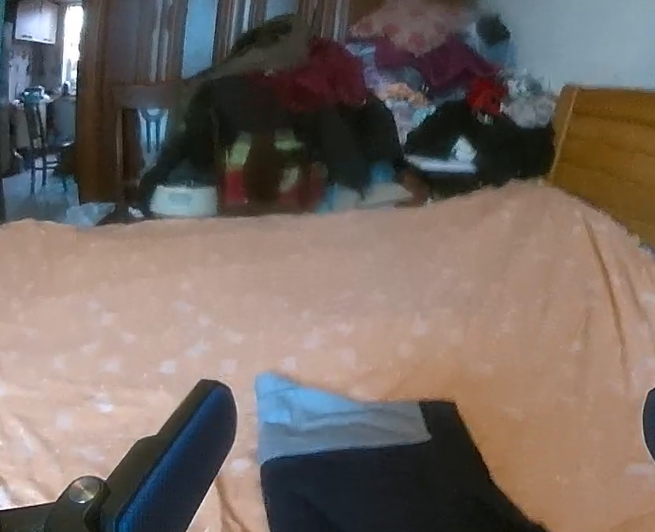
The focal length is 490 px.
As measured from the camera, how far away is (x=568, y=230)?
113.4 cm

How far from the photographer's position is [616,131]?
1332 millimetres

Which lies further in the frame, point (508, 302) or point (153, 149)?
point (153, 149)

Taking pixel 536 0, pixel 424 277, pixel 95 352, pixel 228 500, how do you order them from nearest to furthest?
pixel 228 500 < pixel 95 352 < pixel 424 277 < pixel 536 0

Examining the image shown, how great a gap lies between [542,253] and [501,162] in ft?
2.046

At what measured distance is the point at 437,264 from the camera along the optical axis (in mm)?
1163

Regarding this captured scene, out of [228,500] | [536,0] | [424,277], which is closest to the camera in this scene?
[228,500]

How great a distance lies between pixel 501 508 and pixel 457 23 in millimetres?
1975

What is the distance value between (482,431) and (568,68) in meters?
1.499

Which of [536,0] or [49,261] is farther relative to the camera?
[536,0]

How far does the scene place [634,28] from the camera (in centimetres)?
121.8

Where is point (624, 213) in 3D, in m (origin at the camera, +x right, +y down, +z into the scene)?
(0.904, -0.160, 1.297)

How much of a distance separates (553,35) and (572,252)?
3.554 feet

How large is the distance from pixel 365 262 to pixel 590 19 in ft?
4.013

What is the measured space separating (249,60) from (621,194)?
138.1 centimetres

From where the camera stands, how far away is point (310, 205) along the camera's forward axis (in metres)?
1.879

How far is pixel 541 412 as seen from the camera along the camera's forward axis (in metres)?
0.669

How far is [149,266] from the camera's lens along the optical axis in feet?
3.750

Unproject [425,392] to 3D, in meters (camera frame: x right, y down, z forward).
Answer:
(0.150, 0.201, 0.747)

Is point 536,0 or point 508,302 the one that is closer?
point 508,302

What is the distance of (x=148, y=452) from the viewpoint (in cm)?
8.8

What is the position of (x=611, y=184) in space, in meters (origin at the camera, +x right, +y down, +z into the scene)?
(0.894, -0.262, 1.354)

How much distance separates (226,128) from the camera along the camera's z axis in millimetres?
1755
